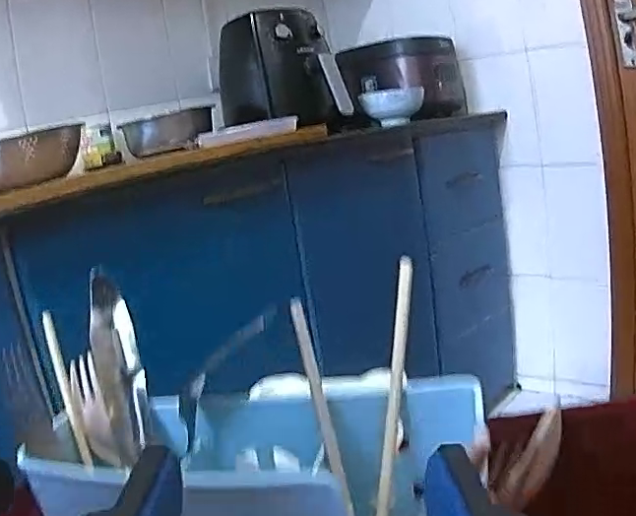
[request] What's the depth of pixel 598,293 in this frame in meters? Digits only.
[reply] 1.47
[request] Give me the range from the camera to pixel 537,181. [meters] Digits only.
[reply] 1.51
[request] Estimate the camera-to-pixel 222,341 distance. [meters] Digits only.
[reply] 0.89
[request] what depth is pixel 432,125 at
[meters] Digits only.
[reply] 1.26
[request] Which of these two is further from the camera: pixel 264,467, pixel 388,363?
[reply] pixel 388,363
